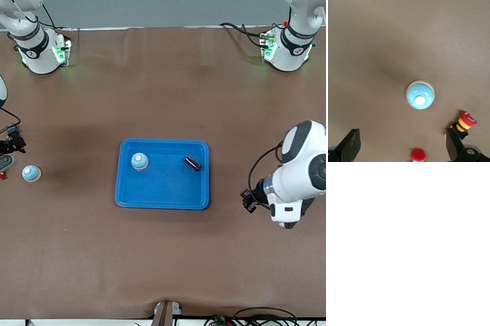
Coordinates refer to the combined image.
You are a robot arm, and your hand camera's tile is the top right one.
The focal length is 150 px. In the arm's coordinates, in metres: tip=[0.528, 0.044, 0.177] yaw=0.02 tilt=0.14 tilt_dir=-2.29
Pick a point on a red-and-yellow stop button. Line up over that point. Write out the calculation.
Red-and-yellow stop button: pixel (465, 121)
Where the gripper would land: (413, 91)
Gap right in the picture ≈ 0.113 m
Gap up in the picture ≈ -0.069 m
Picture right, in the arm's axes = (cos(yaw), sin(yaw)) = (cos(0.02), sin(0.02)) = (1.000, 0.020)
Picture up, in the arm's axes = (-sin(yaw), cos(yaw)) = (-0.020, 1.000)
Move = gap right × picture right + gap up × picture up = 0.113 × (1.000, 0.020) + (-0.069) × (-0.020, 1.000) = (0.114, -0.067) m
Goal = tip + move = (0.528, 0.044) + (0.114, -0.067) = (0.642, -0.023) m
Length of the move = √(0.114² + (-0.067)²) = 0.132 m
Already lined up (within 0.02 m)? 0.132 ≥ 0.02, so no
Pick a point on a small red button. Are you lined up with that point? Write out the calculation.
Small red button: pixel (418, 155)
Where the gripper would land: (413, 91)
Gap right in the picture ≈ 0.009 m
Gap up in the picture ≈ -0.170 m
Picture right, in the arm's axes = (cos(yaw), sin(yaw)) = (cos(0.02), sin(0.02)) = (1.000, 0.020)
Picture up, in the arm's axes = (-sin(yaw), cos(yaw)) = (-0.020, 1.000)
Move = gap right × picture right + gap up × picture up = 0.009 × (1.000, 0.020) + (-0.170) × (-0.020, 1.000) = (0.012, -0.170) m
Goal = tip + move = (0.528, 0.044) + (0.012, -0.170) = (0.540, -0.126) m
Length of the move = √(0.012² + (-0.170)²) = 0.170 m
Lined up (within 0.02 m)? 0.170 ≥ 0.02, so no
